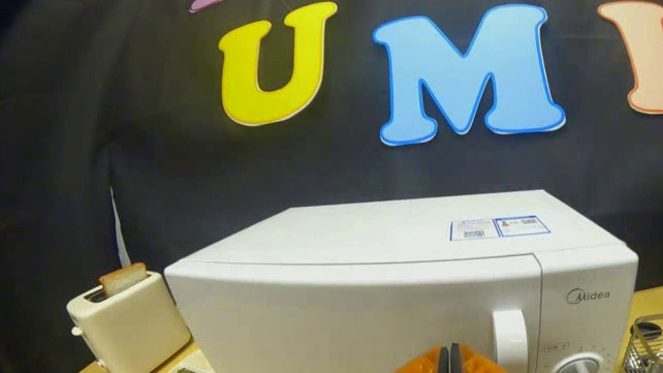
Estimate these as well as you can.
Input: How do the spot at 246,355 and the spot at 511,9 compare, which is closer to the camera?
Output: spot at 246,355
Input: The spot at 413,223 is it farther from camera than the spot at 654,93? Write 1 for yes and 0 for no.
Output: 0
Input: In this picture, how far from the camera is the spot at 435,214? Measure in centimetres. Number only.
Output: 34.9
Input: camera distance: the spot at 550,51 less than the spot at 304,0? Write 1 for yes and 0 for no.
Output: 1
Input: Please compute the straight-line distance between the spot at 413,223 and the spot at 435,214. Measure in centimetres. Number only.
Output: 4.3
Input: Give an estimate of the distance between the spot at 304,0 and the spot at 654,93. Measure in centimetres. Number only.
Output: 80.8
